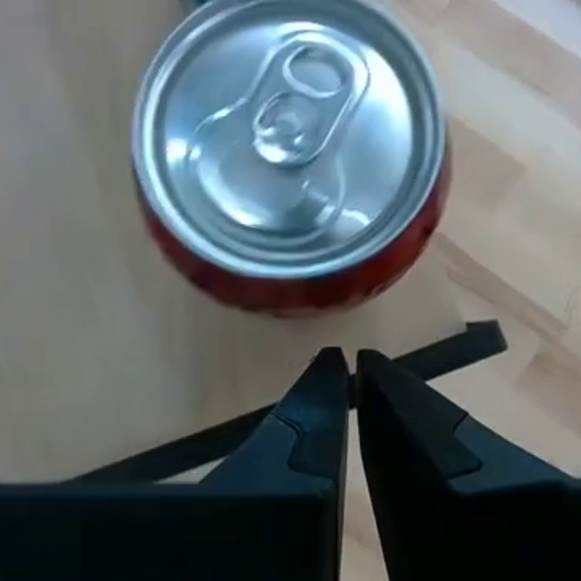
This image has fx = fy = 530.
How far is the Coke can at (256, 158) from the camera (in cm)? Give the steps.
Physical span ≈ 6.3 cm
Endpoints: (133, 158), (449, 158)
Apparent span = 449 − 133 = 316 px
Distance from the camera = focal length × physical span ÷ apparent span = 530 × 6.3 ÷ 316 = 10.6 cm
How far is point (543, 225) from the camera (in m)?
0.36
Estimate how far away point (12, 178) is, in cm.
21.7
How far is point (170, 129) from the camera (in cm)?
10.5
